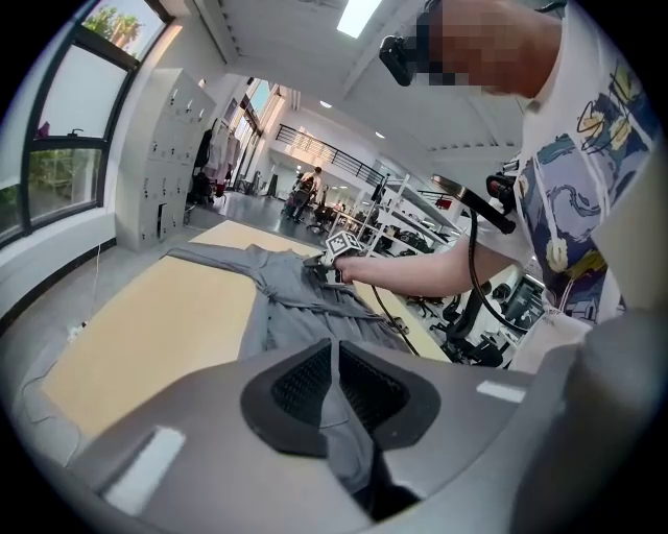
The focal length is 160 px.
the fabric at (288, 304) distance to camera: 0.4 metres.
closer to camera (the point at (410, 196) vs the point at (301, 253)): The point at (301, 253).
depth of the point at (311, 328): 0.4 metres.
